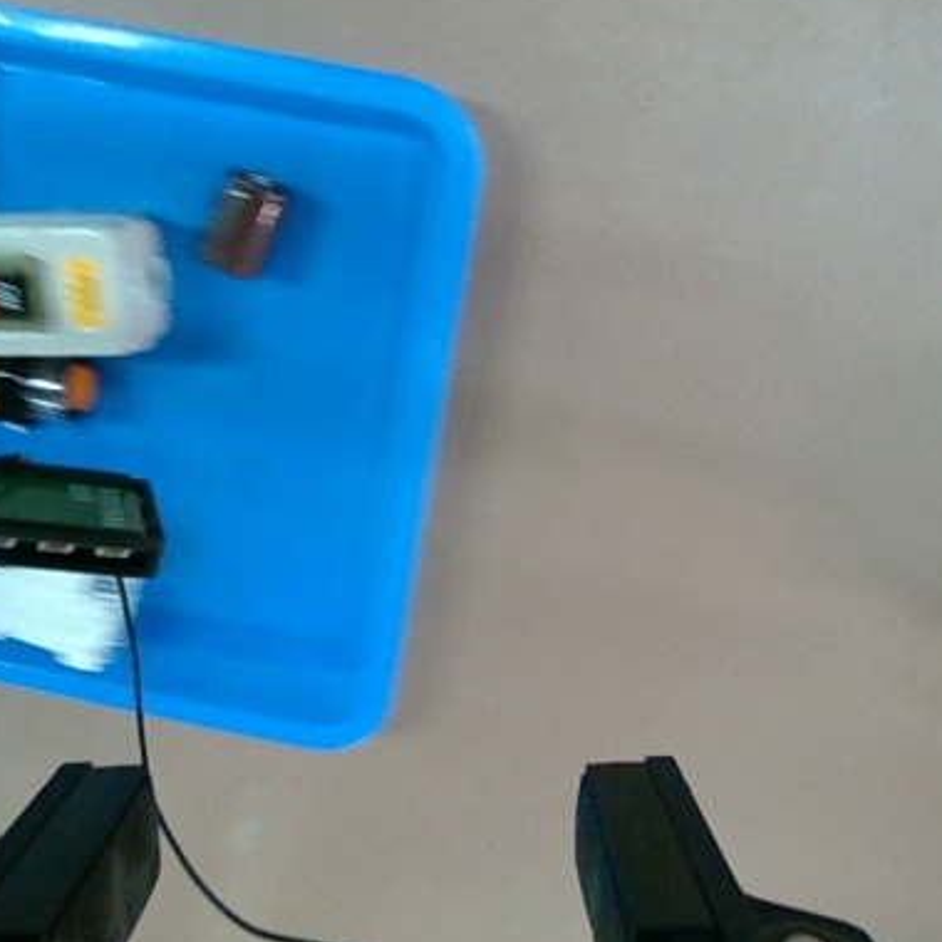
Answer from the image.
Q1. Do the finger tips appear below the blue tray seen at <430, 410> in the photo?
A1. Yep.

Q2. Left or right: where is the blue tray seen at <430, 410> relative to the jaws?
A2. Right, I think.

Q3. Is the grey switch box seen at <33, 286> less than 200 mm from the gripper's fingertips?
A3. Nope

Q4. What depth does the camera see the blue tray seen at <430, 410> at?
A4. 433 mm from the camera.

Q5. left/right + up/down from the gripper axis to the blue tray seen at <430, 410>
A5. Go 10 mm to the right and 56 mm up.

